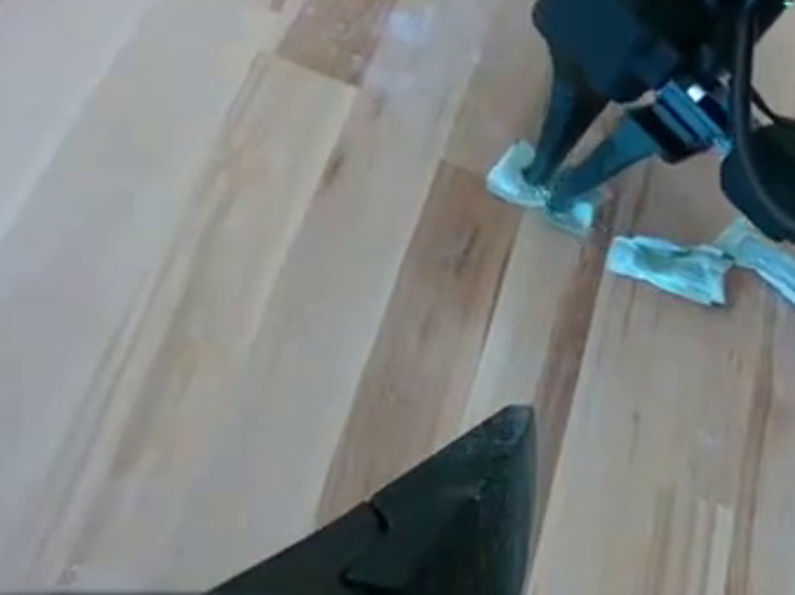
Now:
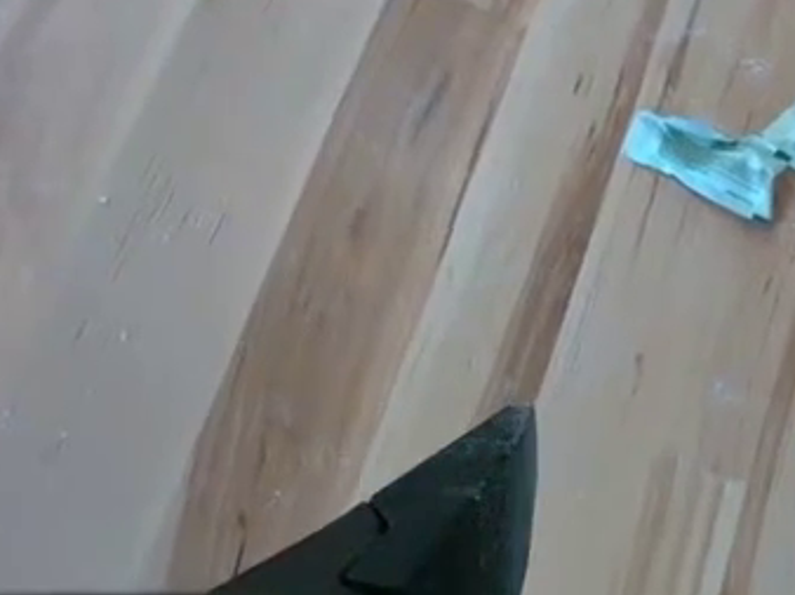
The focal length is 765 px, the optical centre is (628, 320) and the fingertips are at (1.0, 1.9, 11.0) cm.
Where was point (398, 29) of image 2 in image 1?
[442, 200]
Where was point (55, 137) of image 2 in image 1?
[230, 290]
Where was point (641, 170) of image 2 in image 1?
[622, 278]
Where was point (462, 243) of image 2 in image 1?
[496, 338]
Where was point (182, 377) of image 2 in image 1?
[312, 443]
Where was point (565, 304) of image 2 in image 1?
[576, 377]
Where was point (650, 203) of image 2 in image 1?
[631, 301]
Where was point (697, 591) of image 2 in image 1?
out of view
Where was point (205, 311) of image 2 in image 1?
[326, 396]
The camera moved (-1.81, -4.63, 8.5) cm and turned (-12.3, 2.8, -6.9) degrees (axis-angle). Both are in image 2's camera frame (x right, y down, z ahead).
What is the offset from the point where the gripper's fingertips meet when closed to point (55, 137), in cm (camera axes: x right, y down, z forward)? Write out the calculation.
In image 1: (230, 290)
Lens distortion: small
Without the rotation = (230, 290) rotated by (12.3, -2.8, 6.9) degrees = (181, 64)
Disparity in x = 181 - 55 = 126 px
Pixels from centre = 181 - 628 = -447 px
Depth = (focal length * move right - pixels from centre * move ahead) / disparity = (765 * (-1.81) - (-447) * 8.5) / 126 = (-1384.65 - (-3799.5)) / 126 = 2414.85 / 126 = 19.2 cm
Right of the camera: about -14.6 cm
Down from the camera: about -4.6 cm
From the fingertips = (right, down, depth) - fingertips = (-14.6, -4.6, 19.2) - (1.0, 1.9, 11.0) = (-15.6, -6.5, 8.2) cm
Between the fingers? no
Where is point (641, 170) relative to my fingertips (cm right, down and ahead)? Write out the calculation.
In image 1: (622, 278)
Lens distortion: small
Without the rotation = (622, 278) rotated by (12.3, -2.8, 6.9) degrees = (599, 106)
Disparity in y = 106 - 170 = -64 px
Pixels from centre = 106 - 320 = -214 px
Depth = (focal length * move down - pixels from centre * move ahead) / disparity = (765 * (-4.63) - (-214) * 8.5) / (-64) = (-3541.95 - (-1819)) / (-64) = -1722.95 / (-64) = 26.9 cm
Right of the camera = (x - centre x) * depth / focal length = (641 - 628) * 26.9 / 765 = 0.5 cm
Down from the camera = (y - centre y) * depth / focal length = (170 - 320) * 26.9 / 765 = -5.3 cm
From the fingertips = (right, down, depth) - fingertips = (0.5, -5.3, 26.9) - (1.0, 1.9, 11.0) = (-0.5, -7.2, 15.9) cm
Between the fingers? no
